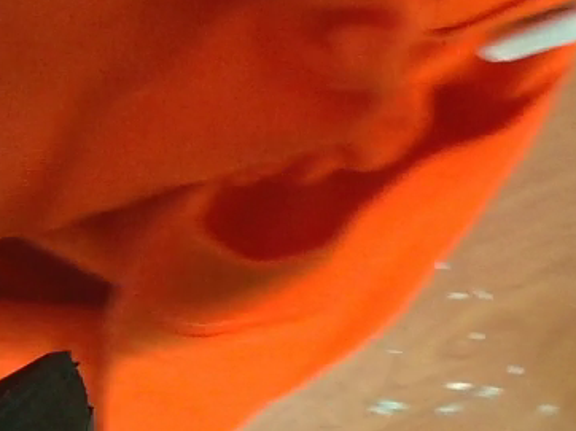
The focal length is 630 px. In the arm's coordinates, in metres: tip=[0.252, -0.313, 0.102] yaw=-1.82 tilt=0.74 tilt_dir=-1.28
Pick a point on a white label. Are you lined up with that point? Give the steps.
White label: at (557, 26)
Going straight down, the gripper lands at: (259, 333)
Error right in the image ~ 0.046 m
Error up in the image ~ 0.058 m
Image right, in the arm's axes = (cos(yaw), sin(yaw)) = (cos(-1.82), sin(-1.82)) = (-0.247, -0.969)
Image up, in the arm's axes = (-sin(yaw), cos(yaw)) = (0.969, -0.247)
Move = error right * image right + error up * image up = 0.046 * (-0.247, -0.969) + 0.058 * (0.969, -0.247) = (0.045, -0.059) m
Target = tip + move = (0.252, -0.313) + (0.045, -0.059) = (0.297, -0.372) m
Length of the move = sqrt(0.045**2 + (-0.059)**2) = 0.074 m
Lined up (within 0.02 m)? 0.074 >= 0.02, so no
